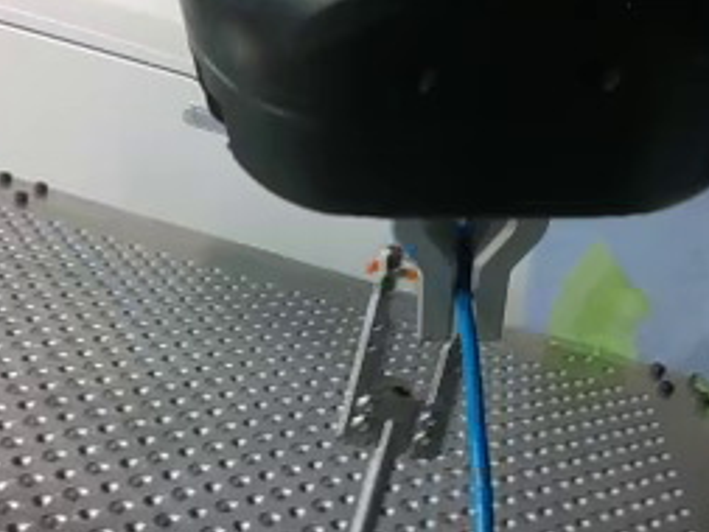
Is point column 643, row 443 in excess of 30 cm from the lens? Write 1 for yes and 0 for no.
1
Which is closer to the camera if you compare point column 18, row 259 and the thin clip-topped post at column 374, row 329?
thin clip-topped post at column 374, row 329
From the camera, how far is point column 40, row 29 in cm? Round it.
112
Which sits closer to the camera, point column 77, row 189 or point column 578, row 455, in this frame?
point column 578, row 455
What's the z-distance of point column 298, row 211 from the camera in cm? Round it.
114
Depth to point column 273, row 239, please. I need it in cm. Round it.
116
Could you work out the distance between the thin clip-topped post at column 374, row 329 and point column 578, row 455 in cm? Round it.
30
